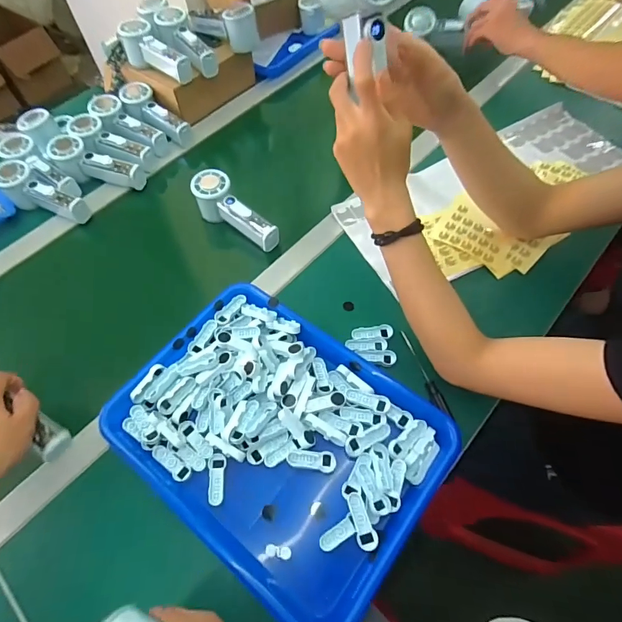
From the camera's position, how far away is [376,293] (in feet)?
2.082

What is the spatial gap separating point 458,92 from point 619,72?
51.7cm

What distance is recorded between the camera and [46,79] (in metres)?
2.022

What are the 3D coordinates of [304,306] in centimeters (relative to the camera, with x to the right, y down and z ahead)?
(-1.1, -0.7, 64.3)

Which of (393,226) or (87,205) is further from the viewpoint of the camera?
(87,205)

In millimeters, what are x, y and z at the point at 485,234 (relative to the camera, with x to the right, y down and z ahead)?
(248, -108, 567)

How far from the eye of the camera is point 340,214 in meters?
0.594

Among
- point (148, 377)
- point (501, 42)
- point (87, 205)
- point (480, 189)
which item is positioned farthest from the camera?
point (501, 42)

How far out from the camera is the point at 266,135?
856mm

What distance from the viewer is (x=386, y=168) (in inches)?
15.04

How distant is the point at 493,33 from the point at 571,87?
174 millimetres

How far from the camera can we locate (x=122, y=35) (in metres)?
0.671

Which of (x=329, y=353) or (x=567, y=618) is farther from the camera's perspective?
(x=567, y=618)

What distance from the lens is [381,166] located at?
381 mm

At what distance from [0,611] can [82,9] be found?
1559 millimetres

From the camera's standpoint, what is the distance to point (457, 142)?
0.452 meters

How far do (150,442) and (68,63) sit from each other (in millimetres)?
2429

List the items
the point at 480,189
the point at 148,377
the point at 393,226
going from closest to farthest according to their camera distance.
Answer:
the point at 393,226 → the point at 148,377 → the point at 480,189

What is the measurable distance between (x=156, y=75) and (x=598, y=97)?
78.4cm

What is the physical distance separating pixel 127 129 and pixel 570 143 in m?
0.738

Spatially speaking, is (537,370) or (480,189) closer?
(537,370)

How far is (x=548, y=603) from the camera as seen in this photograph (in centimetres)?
79.6

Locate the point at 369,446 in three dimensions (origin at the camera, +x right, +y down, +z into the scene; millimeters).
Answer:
(62, 146, 411)
